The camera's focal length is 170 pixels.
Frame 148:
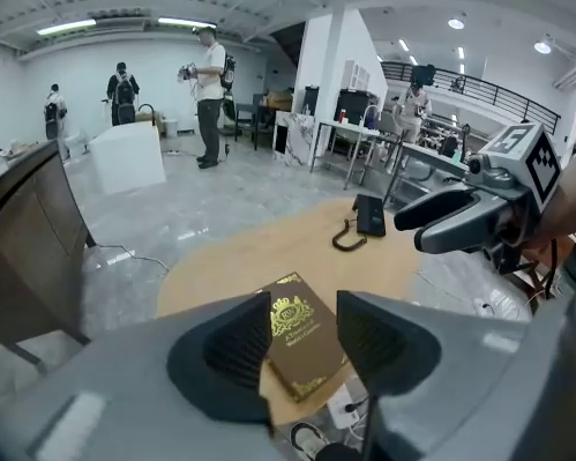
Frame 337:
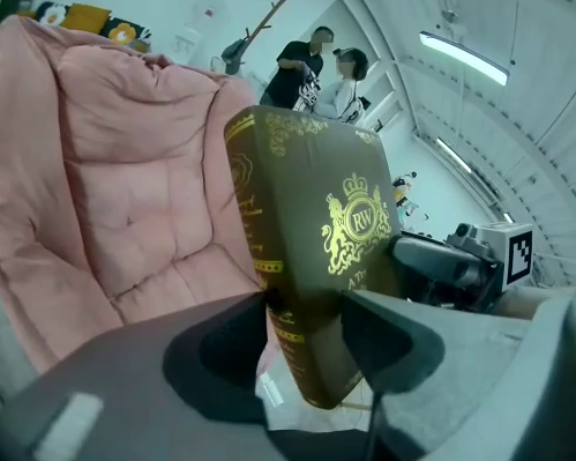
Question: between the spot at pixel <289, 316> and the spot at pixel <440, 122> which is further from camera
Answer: The spot at pixel <440, 122>

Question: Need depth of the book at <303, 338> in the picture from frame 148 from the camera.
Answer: Around 0.31 meters

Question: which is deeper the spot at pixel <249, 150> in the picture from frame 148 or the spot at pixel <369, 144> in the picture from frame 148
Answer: The spot at pixel <249, 150> in the picture from frame 148

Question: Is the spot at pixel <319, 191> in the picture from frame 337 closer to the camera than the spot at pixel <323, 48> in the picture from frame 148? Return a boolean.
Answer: True

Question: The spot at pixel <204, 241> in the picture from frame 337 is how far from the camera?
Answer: Around 0.52 meters

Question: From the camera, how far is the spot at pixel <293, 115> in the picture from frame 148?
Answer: Around 2.13 meters

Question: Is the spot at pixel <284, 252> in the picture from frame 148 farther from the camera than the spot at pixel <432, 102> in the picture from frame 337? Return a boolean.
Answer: False

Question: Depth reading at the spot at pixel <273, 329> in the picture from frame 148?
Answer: Around 0.32 meters

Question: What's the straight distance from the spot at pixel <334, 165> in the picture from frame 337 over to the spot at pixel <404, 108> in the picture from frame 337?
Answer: Around 5.26 meters

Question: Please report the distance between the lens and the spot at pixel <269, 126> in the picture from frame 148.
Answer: Around 3.37 meters

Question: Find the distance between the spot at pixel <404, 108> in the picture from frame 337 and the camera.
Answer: Around 3.22 meters

